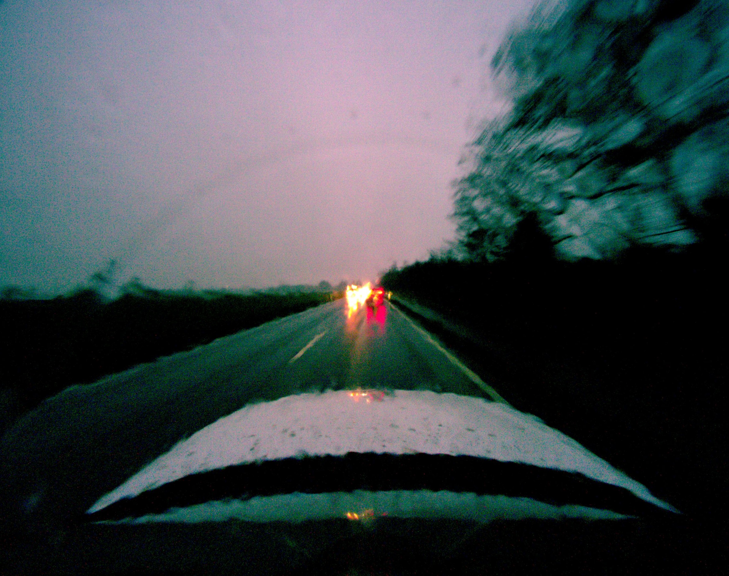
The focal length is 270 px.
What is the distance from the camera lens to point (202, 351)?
7.79 m

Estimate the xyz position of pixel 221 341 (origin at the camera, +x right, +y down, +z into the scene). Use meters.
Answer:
(-5.01, 1.84, 9.24)

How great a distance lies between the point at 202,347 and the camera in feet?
26.9

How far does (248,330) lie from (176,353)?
3545 mm

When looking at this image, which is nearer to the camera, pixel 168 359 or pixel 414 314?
pixel 168 359

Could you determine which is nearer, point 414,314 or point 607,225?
point 607,225

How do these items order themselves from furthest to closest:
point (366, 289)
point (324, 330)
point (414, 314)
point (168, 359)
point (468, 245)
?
point (468, 245), point (366, 289), point (414, 314), point (324, 330), point (168, 359)

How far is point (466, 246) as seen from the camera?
2835 centimetres

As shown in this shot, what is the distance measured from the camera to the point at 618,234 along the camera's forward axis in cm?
1126

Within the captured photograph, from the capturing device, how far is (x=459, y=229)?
14.5 meters

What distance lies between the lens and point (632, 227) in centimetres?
935

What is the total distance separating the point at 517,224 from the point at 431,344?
7.09 metres

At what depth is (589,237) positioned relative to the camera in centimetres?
1051

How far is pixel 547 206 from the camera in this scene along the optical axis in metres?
8.39

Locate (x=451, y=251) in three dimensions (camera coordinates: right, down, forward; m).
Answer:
(10.22, -4.31, 34.17)

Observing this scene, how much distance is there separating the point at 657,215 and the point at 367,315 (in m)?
19.5

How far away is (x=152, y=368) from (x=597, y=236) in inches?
590

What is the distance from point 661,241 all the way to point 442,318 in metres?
9.87

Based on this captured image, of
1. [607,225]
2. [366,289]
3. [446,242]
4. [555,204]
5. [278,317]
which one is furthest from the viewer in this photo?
[446,242]

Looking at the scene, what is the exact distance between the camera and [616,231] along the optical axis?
10900 mm

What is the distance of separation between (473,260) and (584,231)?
14.5 metres

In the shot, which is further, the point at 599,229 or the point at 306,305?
the point at 306,305

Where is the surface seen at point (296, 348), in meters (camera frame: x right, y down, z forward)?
(-1.87, 1.56, 7.01)
